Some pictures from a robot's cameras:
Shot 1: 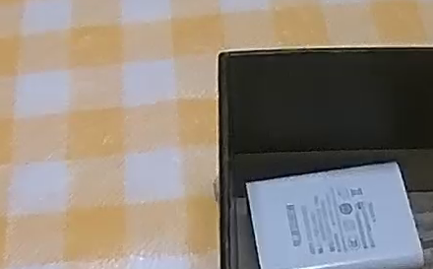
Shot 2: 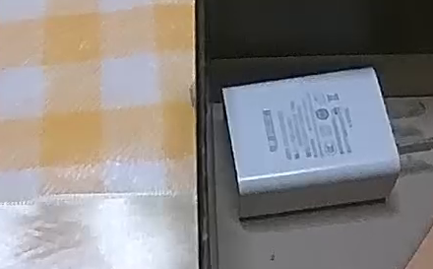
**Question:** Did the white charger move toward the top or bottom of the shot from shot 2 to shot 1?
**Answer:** Bottom.

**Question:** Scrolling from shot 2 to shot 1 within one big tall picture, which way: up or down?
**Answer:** Up.

